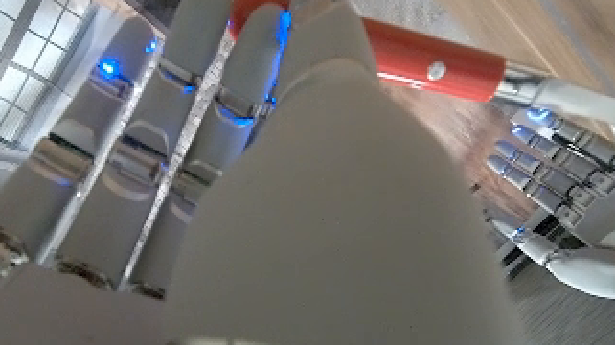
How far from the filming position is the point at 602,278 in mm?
448

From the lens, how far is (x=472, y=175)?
106.8 centimetres

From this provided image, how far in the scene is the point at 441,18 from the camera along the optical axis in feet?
2.782

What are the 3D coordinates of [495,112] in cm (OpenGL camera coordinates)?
(38.2, 11.6, -99.9)

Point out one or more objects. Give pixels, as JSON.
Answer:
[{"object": "fork", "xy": [435, 68]}]

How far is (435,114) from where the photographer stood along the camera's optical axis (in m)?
0.957

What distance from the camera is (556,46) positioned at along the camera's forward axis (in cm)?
63.8

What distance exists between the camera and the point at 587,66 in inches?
24.72

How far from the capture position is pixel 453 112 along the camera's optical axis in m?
0.968

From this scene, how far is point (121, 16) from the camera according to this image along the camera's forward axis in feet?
2.140

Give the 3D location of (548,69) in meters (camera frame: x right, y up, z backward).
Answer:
(0.351, 0.141, -0.728)
